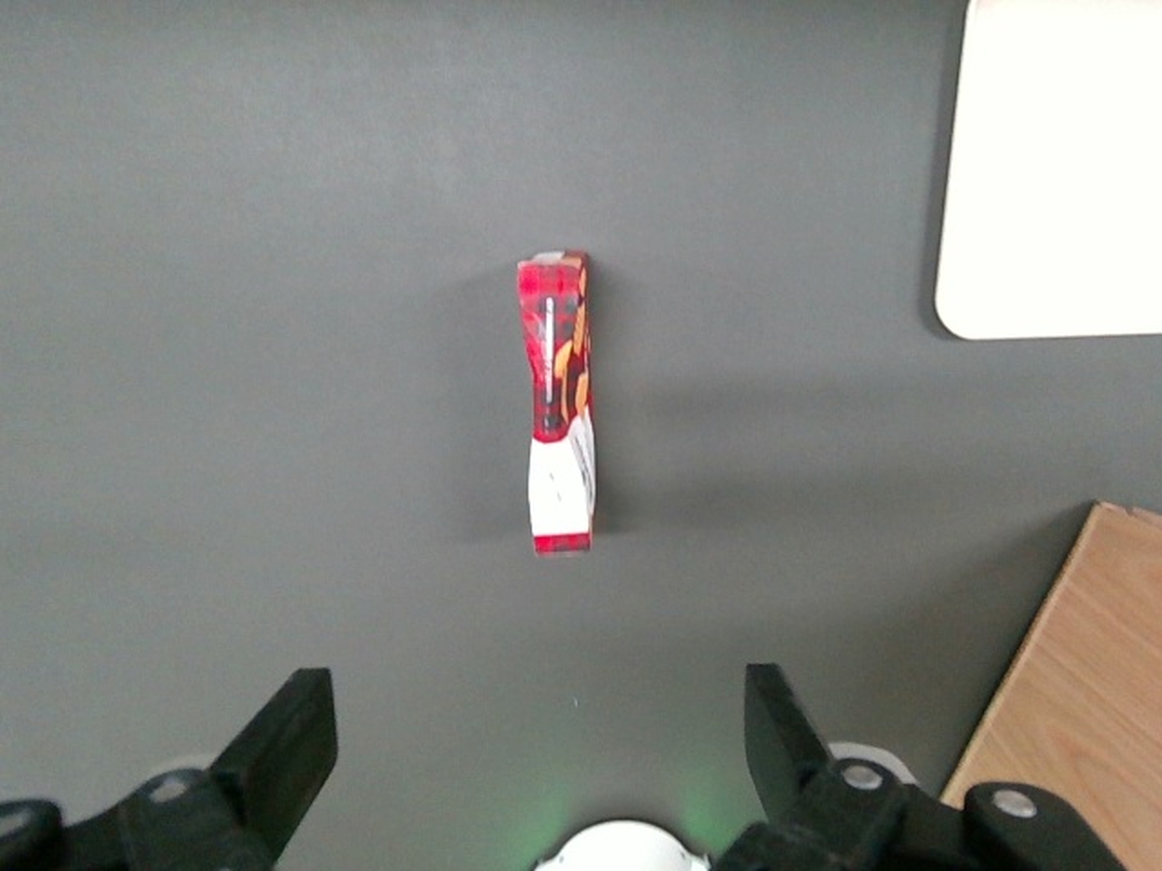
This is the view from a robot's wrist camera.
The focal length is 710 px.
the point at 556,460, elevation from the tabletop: 10 cm
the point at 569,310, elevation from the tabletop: 8 cm
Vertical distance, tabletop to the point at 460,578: 0 cm
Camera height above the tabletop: 57 cm
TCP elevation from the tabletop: 43 cm
